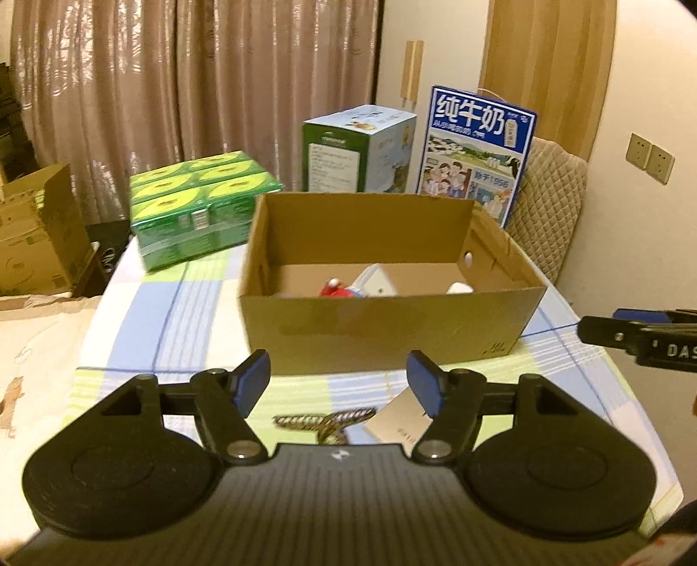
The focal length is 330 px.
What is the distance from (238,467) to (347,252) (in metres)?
0.468

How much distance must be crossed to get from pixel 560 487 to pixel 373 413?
31.1 centimetres

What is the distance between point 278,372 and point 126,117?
1452 mm

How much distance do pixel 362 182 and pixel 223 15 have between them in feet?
3.762

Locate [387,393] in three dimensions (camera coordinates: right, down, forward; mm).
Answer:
(54, 133, 356)

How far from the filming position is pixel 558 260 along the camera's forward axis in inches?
34.91

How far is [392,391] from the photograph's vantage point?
0.357 meters

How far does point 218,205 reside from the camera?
0.486m

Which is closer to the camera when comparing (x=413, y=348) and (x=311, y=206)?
(x=413, y=348)

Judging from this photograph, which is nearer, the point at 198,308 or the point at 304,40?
the point at 198,308

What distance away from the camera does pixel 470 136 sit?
588 millimetres

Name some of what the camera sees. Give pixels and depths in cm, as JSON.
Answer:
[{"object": "golden metal clip", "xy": [323, 421], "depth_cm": 32.0}, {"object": "white square container", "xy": [376, 282], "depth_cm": 42.9}, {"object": "blue milk case", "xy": [476, 149], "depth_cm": 59.8}, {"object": "open cardboard box", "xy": [392, 325], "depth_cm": 31.9}, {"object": "small beige box", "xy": [399, 424], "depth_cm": 31.5}]

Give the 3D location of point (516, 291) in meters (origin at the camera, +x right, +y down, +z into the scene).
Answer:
(0.189, 0.015, 0.311)

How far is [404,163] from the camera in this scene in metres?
0.681

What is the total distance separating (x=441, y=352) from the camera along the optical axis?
14.48 inches

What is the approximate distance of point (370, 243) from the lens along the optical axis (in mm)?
509

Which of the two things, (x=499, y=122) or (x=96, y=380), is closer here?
(x=96, y=380)

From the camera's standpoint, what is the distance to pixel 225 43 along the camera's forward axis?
1041 millimetres
